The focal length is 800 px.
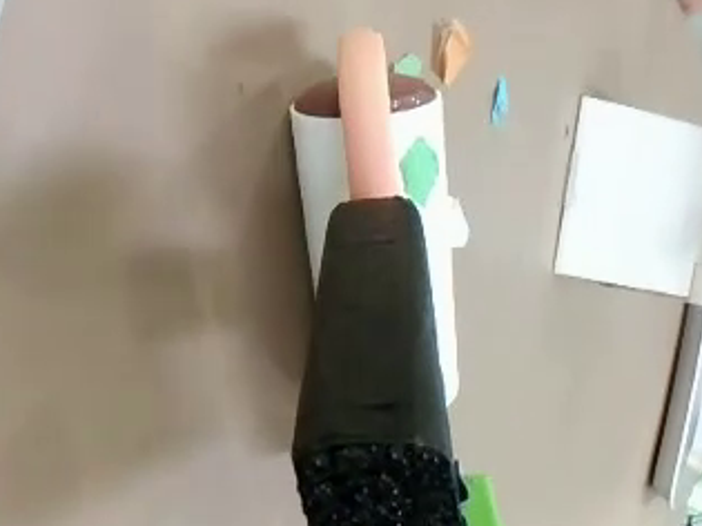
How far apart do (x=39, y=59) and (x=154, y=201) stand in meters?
0.050

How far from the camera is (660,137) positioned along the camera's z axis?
1.458ft

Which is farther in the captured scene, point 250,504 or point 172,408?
point 250,504

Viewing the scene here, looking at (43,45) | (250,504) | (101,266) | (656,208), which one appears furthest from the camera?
(656,208)

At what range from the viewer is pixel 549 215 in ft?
1.403

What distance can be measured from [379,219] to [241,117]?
90mm

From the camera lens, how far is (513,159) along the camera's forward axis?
377mm

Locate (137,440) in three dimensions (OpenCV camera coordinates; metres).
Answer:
(-0.058, 0.047, 0.207)

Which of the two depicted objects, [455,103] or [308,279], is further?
[455,103]

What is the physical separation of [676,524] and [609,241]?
2.785ft

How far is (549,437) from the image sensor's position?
0.492 meters

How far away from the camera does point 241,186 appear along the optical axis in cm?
22.8

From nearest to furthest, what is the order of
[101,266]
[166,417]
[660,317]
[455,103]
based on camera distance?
[101,266]
[166,417]
[455,103]
[660,317]

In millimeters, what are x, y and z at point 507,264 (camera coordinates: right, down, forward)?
(77, 0, 390)

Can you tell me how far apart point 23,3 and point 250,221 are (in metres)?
0.096

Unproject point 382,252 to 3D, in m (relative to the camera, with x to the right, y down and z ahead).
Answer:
(0.005, -0.002, 0.136)

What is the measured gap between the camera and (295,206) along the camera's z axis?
24.9cm

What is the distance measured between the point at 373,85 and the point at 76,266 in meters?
0.081

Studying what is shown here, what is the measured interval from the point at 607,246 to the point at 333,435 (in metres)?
0.380

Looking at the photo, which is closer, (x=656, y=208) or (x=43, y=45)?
(x=43, y=45)

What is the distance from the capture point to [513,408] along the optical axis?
43.0cm

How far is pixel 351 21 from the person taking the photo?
0.840ft

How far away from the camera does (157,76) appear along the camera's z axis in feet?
0.640
